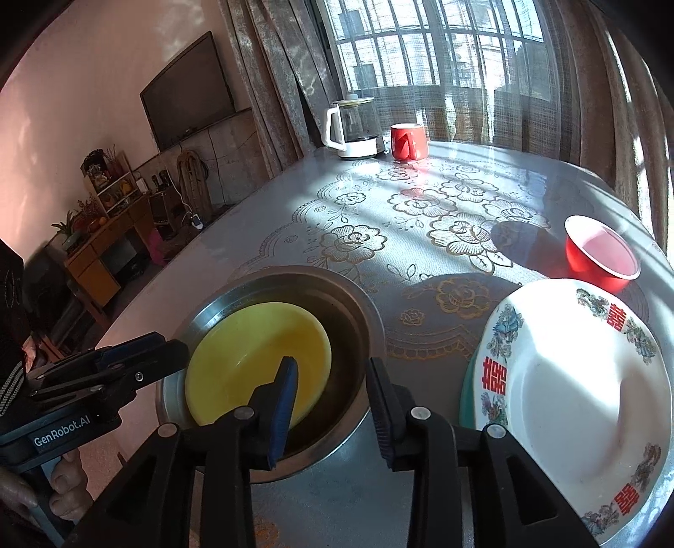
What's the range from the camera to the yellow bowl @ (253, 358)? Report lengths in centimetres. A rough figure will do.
21 centimeters
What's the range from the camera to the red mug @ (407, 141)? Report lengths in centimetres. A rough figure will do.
50 centimeters
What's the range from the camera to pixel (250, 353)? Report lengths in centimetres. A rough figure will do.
21 centimeters
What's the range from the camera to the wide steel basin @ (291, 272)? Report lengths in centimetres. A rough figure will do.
22 centimeters
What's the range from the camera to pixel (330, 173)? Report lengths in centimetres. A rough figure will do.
57 centimeters
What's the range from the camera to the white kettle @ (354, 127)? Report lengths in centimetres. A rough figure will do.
58 centimeters
